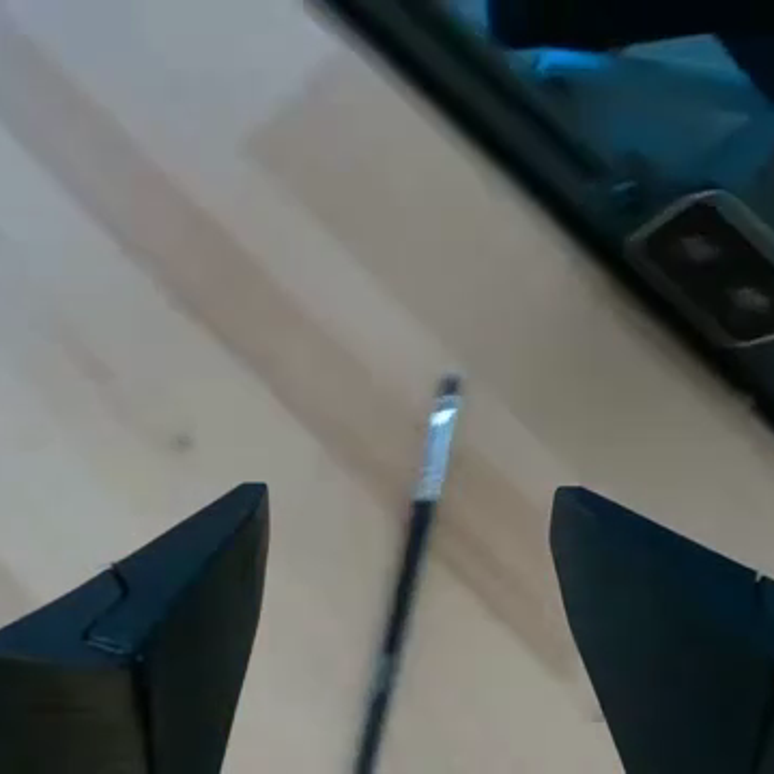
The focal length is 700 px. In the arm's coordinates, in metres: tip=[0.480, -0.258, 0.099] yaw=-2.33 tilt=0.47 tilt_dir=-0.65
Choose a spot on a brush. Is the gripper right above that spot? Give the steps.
Brush: at (407, 564)
Spot straight below the gripper: (399, 497)
Error right in the image ≈ 0.002 m
Error up in the image ≈ -0.019 m
Image right, in the arm's axes = (cos(yaw), sin(yaw)) = (cos(-2.33), sin(-2.33)) = (-0.688, -0.725)
Image up, in the arm's axes = (-sin(yaw), cos(yaw)) = (0.725, -0.688)
Move = error right · image right + error up · image up = 0.002 · (-0.688, -0.725) + (-0.019) · (0.725, -0.688) = (-0.015, 0.012) m
New position = tip + move = (0.480, -0.258) + (-0.015, 0.012) = (0.465, -0.246) m
Length of the move = √((-0.015)² + 0.012²) = 0.019 m
Lined up (within 0.02 m)? 0.019 < 0.02, so yes
